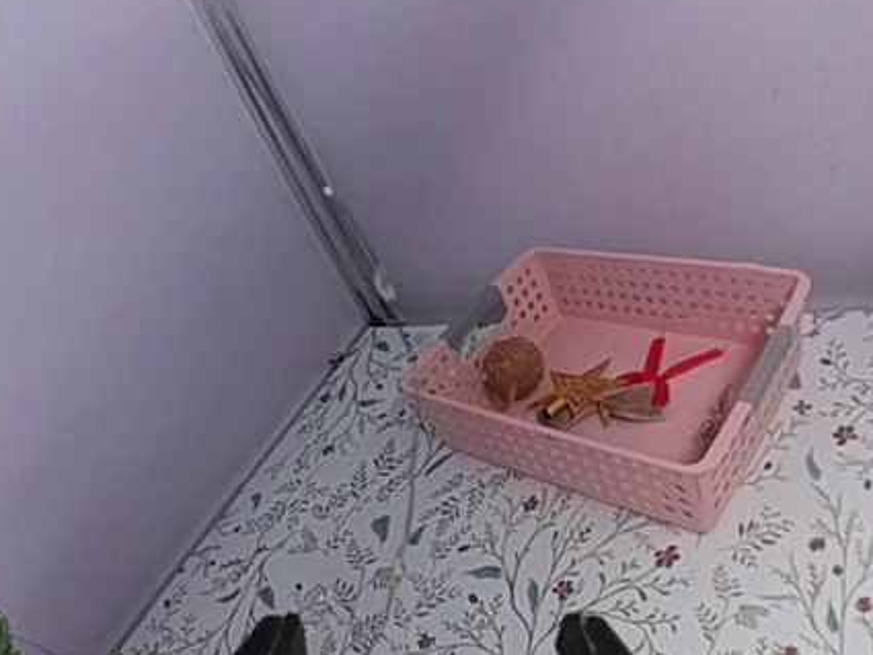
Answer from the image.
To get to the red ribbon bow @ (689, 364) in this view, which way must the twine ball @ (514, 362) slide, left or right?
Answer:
right
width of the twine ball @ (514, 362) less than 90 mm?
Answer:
yes
